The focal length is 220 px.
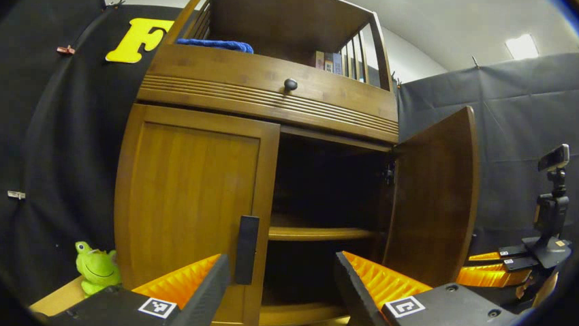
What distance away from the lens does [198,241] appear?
1.098 feet

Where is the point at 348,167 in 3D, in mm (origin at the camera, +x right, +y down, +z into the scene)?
(181, 16, 651)

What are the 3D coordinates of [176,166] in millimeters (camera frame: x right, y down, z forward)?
(-190, 9, 332)

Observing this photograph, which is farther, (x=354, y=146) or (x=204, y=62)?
(x=354, y=146)

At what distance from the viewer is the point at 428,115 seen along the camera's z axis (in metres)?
1.08

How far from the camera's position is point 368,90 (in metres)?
0.45

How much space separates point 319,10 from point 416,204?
0.75 m

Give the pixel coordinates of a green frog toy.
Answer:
[96, 261]

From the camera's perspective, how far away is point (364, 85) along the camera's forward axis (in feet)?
1.48

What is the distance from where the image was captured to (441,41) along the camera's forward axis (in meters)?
1.63

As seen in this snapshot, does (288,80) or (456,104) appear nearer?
(288,80)

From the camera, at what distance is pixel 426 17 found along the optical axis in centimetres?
138.7

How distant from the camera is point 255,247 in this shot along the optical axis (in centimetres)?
33.0

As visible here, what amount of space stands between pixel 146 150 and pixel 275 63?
1.028ft

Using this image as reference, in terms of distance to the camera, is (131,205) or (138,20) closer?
(131,205)

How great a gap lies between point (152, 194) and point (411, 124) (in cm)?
134.5

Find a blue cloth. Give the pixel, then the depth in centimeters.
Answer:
(216,44), 40.4 centimeters

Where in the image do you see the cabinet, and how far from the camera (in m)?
(268, 110), 0.381 m

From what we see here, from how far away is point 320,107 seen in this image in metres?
0.41

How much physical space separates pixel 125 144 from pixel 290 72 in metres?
0.35
